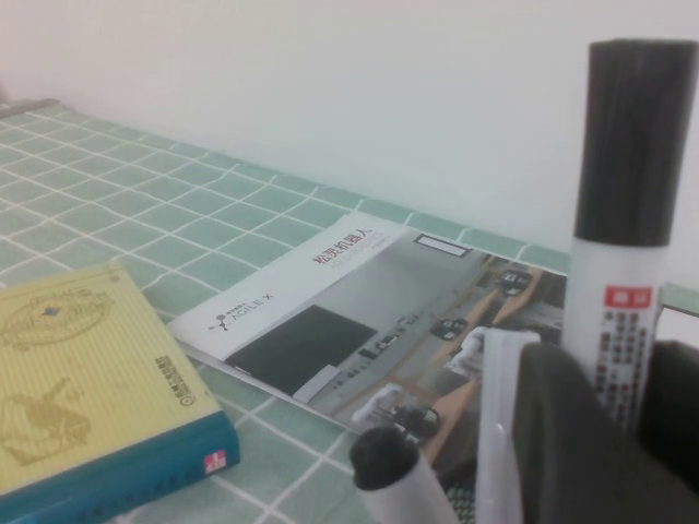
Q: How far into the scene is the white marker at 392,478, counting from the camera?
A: roughly 134 mm
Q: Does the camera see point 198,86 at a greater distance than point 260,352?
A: yes
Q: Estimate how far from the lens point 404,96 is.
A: roughly 508 mm
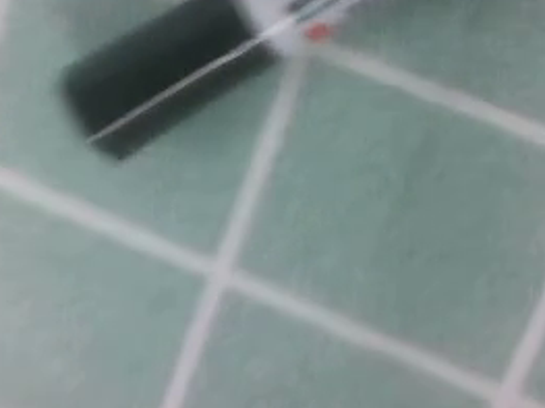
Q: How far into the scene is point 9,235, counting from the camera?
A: roughly 211 mm
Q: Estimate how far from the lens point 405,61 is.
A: roughly 190 mm
